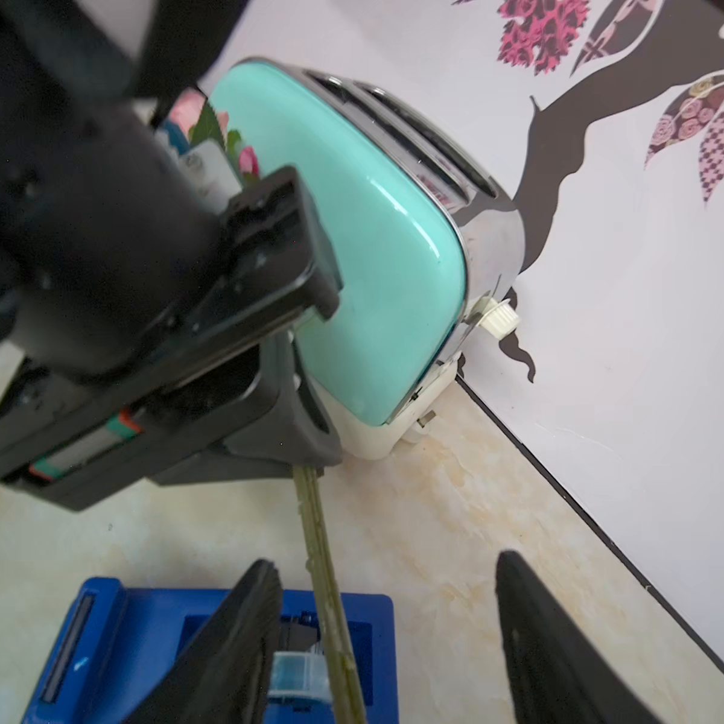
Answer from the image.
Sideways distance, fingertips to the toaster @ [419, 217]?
I'd say 0.7 inches right.
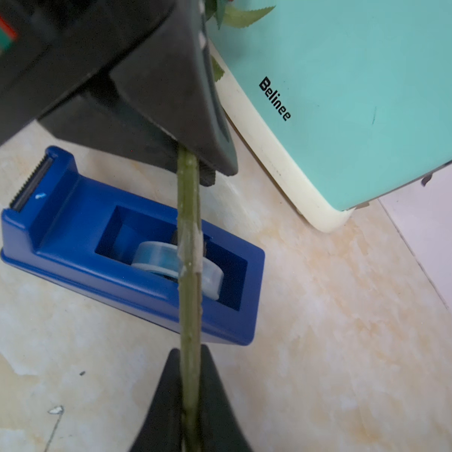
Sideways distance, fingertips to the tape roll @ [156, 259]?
I'd say 0.7 inches left.
